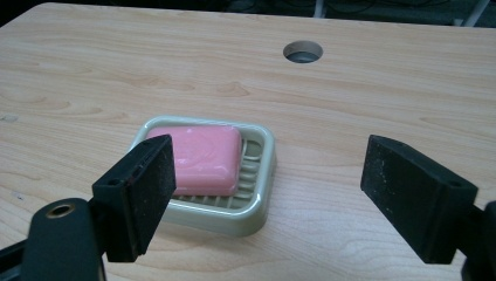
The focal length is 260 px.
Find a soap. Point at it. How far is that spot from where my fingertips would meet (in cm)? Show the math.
Where the fingertips would meet: at (267, 155), depth ≈ 11.2 cm
Soap: at (205, 144), depth ≈ 19.2 cm
Forward = object depth − fingertip depth = 19.2 − 11.2 = 8.0 cm
Right of the fingertips ≈ -4.1 cm
Down from the fingertips ≈ -0.3 cm
Total distance = √(forward² + right² + down²) = √(8.0² + (-4.1)² + (-0.3)²) = 9.0 cm
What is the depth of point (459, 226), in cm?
6.6
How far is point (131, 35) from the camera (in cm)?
39.4
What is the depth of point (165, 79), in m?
0.319
